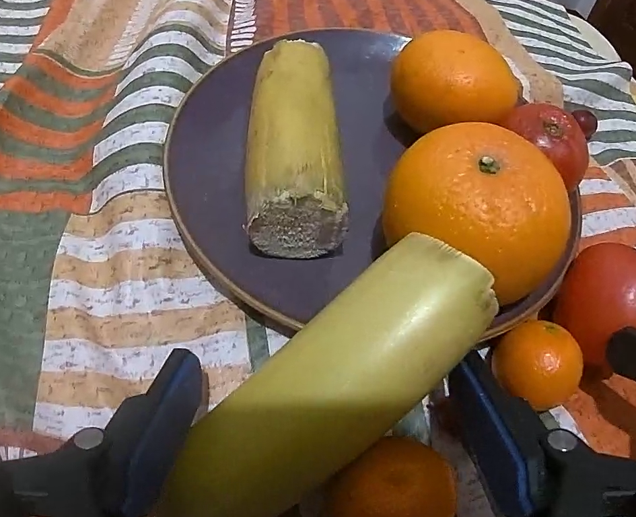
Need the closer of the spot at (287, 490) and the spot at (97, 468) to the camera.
the spot at (97, 468)
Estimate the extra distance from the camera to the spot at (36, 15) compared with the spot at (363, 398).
5.7 inches
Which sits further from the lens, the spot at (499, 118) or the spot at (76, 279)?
the spot at (499, 118)
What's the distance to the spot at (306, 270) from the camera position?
6.1 inches
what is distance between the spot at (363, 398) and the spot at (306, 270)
2.7 inches
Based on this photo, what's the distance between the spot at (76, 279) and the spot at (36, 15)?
10.6 inches
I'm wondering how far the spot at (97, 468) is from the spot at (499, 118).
7.7 inches
